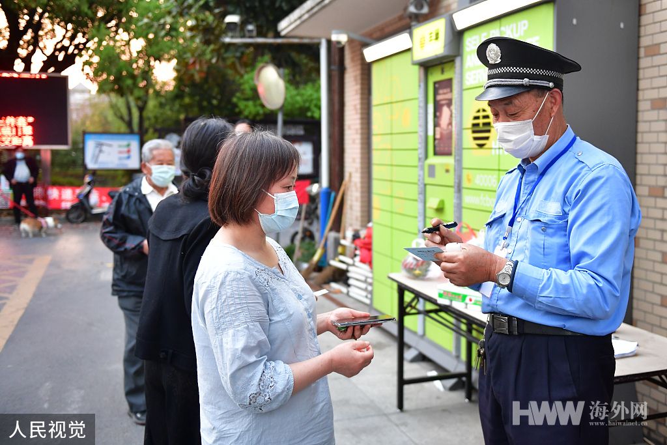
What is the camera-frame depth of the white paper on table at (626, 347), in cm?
291.8
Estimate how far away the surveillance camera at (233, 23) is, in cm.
1052.3
